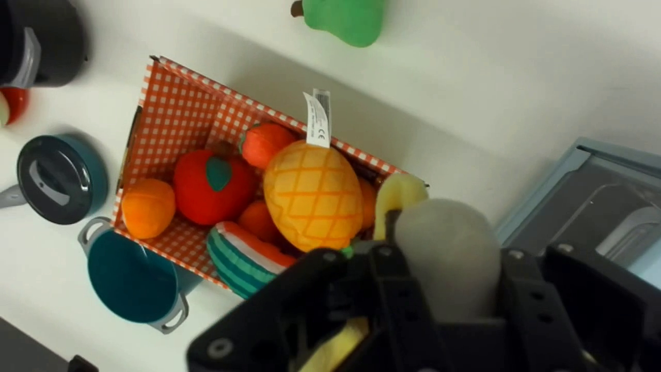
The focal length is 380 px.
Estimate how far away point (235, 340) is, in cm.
8.7
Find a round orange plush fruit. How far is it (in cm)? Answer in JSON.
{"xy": [313, 195], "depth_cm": 29.7}
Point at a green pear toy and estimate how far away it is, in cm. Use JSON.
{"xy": [349, 18], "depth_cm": 33.7}
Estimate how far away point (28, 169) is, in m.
0.47
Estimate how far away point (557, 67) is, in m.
0.36
